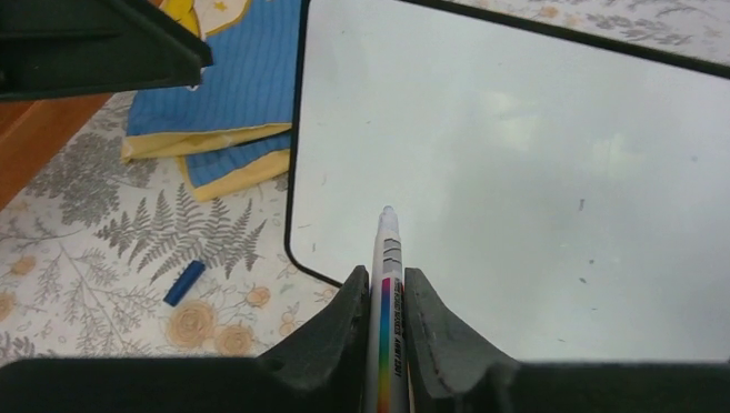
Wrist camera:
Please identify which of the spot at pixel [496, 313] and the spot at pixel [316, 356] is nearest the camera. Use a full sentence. Checking the spot at pixel [496, 313] against the spot at pixel [316, 356], the one with less depth is the spot at pixel [316, 356].
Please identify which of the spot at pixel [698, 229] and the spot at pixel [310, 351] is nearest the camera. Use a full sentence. Checking the spot at pixel [698, 229] against the spot at pixel [310, 351], the one with less depth is the spot at pixel [310, 351].
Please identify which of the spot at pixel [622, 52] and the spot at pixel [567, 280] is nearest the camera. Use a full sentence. Checking the spot at pixel [622, 52] against the spot at pixel [567, 280], the one with less depth is the spot at pixel [622, 52].
